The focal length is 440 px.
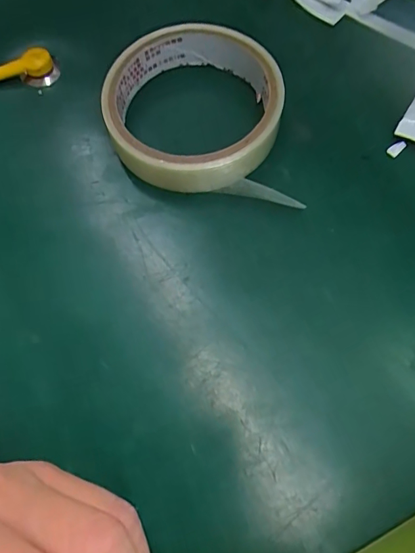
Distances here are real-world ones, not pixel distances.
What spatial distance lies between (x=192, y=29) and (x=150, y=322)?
159mm

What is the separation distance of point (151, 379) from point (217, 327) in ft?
0.12

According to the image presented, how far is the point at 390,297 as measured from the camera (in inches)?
8.03

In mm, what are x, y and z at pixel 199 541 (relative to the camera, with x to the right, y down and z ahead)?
(-3, 101, 169)

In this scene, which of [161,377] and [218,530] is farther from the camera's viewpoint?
[161,377]

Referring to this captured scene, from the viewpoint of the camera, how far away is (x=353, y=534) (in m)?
0.17

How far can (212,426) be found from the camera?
185 millimetres

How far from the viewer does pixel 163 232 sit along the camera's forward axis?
0.22 meters

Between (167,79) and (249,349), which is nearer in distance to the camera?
(249,349)

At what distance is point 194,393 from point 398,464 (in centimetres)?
8.8

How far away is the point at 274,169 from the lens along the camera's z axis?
22.7 centimetres

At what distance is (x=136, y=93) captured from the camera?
25.0 cm

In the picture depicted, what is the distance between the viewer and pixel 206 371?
193mm

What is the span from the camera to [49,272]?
0.21 m

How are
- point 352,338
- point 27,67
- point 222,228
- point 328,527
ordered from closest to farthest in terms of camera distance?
point 328,527 → point 352,338 → point 222,228 → point 27,67

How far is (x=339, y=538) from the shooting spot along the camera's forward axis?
16.9 centimetres

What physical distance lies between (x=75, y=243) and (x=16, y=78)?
106 mm

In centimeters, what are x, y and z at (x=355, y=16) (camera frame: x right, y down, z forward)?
(8.9, -15.6, 26.5)

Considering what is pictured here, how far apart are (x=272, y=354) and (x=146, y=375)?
0.06 meters

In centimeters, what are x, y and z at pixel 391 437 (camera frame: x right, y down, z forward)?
(7.6, 6.6, 18.1)

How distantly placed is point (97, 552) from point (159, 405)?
0.07 metres

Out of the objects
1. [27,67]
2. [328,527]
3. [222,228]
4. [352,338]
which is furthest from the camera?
[27,67]

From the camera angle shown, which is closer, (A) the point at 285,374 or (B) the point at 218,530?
(B) the point at 218,530
